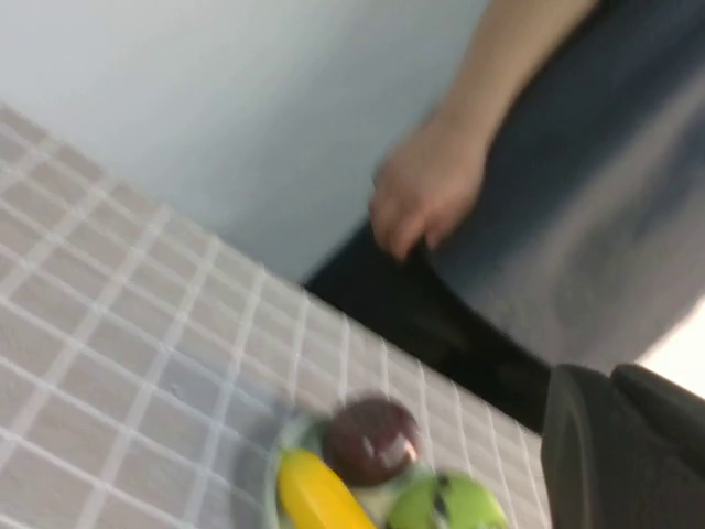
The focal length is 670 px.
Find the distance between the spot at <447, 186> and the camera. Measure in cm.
59.5 cm
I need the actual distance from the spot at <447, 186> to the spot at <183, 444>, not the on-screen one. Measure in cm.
32.8 cm
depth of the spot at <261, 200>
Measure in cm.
88.8 cm
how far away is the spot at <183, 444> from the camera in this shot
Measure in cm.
39.1 cm
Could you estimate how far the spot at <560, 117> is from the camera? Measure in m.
0.605 m
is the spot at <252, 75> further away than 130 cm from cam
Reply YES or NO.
NO
